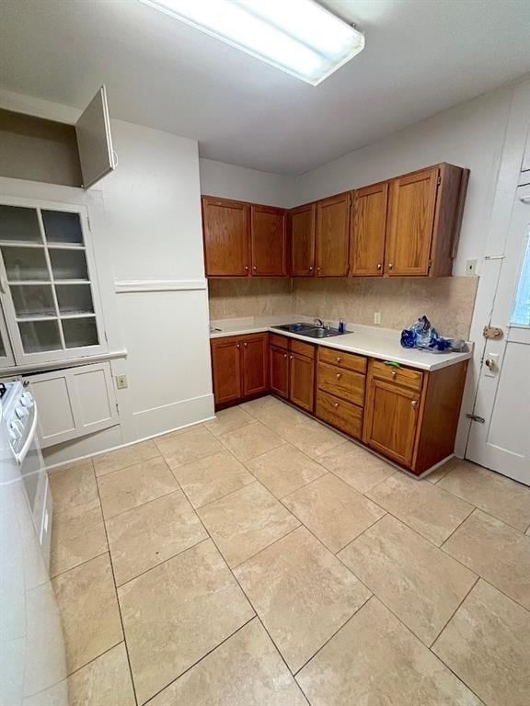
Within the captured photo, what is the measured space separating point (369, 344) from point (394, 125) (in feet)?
5.80

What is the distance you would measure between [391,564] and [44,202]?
121 inches

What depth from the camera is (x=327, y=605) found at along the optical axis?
4.39ft

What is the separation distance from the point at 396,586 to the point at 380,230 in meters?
2.38

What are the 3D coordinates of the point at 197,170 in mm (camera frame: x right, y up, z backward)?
(-596, 1611, -2586)

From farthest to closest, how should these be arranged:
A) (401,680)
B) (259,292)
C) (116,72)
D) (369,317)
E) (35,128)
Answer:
(259,292) > (369,317) > (35,128) > (116,72) > (401,680)

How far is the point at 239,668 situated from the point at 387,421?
1.66m

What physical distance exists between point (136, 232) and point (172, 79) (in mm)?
1037

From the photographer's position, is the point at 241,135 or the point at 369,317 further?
the point at 369,317

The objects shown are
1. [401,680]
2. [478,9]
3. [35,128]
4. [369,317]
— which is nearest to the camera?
[401,680]

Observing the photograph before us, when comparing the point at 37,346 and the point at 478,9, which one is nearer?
the point at 478,9

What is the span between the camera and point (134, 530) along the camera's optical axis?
1.75m

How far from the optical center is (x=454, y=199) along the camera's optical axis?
6.88 feet

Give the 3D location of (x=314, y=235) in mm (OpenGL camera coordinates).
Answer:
(516, 1229, -3070)

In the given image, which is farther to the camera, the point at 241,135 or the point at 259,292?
the point at 259,292

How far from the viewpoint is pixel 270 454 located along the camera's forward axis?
2453mm

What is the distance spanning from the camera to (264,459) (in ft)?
7.85

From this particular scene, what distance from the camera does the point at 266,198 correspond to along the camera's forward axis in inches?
139

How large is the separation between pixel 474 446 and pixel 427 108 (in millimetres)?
2539

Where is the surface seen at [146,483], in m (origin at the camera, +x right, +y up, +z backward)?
(-0.86, -0.96, -2.14)

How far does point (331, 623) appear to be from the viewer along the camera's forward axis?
1267 mm

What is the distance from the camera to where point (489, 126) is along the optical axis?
1.96 metres

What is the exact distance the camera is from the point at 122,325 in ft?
8.05
